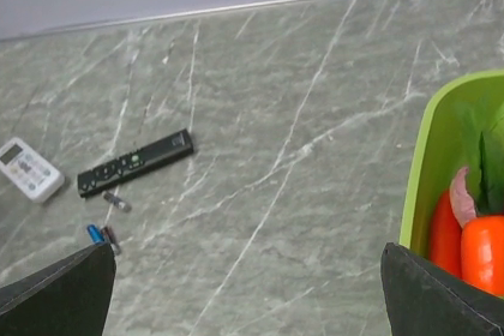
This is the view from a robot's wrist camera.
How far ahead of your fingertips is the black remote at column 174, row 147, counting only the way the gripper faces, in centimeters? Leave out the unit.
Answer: 33.4
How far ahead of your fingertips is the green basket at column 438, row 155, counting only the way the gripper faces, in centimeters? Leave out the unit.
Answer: 22.5
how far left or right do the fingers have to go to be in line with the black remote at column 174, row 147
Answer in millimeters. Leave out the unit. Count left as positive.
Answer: +105
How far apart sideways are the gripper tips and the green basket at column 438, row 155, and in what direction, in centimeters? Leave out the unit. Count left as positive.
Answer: -16.5
